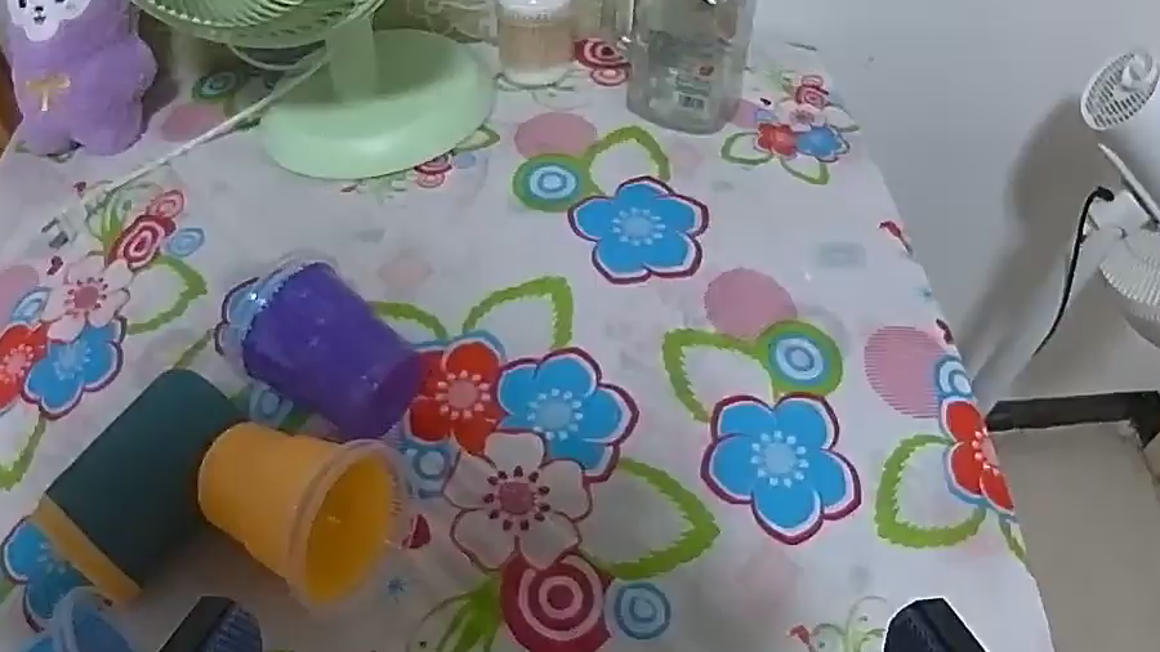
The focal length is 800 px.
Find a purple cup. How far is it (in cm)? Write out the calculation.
Position in the image: (316, 338)
Edge pixels: (295, 403), (363, 300)
Apparent size = sqrt((363 - 295)**2 + (403 - 300)**2) = 123 px
Physical size ~ 5.9 cm
Distance = focal length * physical size / apparent size = 800 * 5.9 / 123 = 38.4 cm
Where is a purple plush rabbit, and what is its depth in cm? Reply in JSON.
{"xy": [79, 59], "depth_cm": 47.4}
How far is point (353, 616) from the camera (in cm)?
33.9
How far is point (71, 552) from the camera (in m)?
0.296
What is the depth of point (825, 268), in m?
0.464
